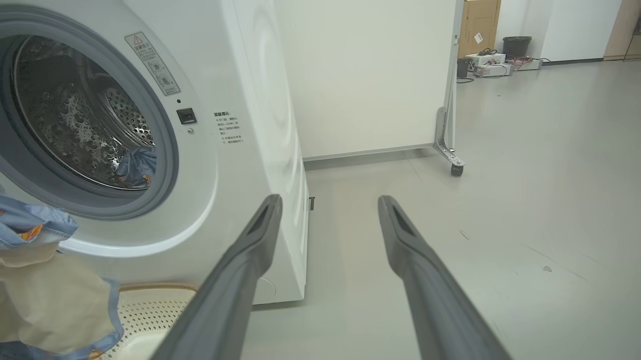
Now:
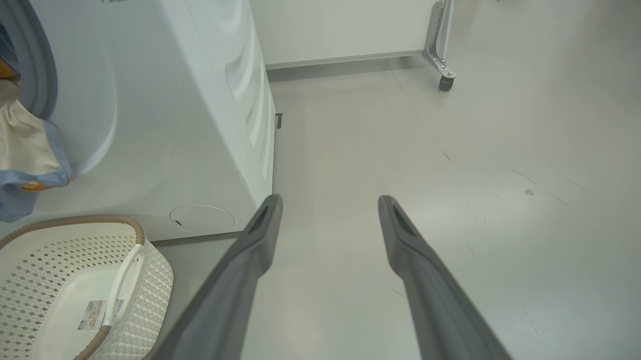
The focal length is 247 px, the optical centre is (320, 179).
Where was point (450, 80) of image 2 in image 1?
[460, 167]
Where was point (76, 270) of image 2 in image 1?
[133, 332]
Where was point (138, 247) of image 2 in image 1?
hidden
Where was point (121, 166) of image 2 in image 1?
[201, 241]
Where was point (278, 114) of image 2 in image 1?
[311, 197]
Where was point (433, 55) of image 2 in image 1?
[443, 146]
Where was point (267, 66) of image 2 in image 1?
[304, 158]
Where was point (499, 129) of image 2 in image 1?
[511, 210]
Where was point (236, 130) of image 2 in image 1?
[287, 215]
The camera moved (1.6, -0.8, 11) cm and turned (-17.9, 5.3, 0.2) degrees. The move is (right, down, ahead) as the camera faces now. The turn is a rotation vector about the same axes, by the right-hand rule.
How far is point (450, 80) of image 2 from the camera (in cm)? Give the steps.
Match in image 1: (460, 167)
Lens distortion: small
Corrected for the turn = (460, 167) rotated by (17.9, -5.3, -0.2) degrees = (439, 88)
Parallax in x = 439 - 450 = -11 px
Pixels from centre = 439 - 320 = 119 px
Depth = (focal length * move right - pixels from centre * move ahead) / parallax = (247 * 1.6 - 119 * 11) / (-11) = (395.2 - 1309) / (-11) = -913.8 / (-11) = 83.1 cm
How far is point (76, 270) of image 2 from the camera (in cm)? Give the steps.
Match in image 1: (133, 332)
Lens distortion: too large to triangulate
Depth: about 46.4 cm
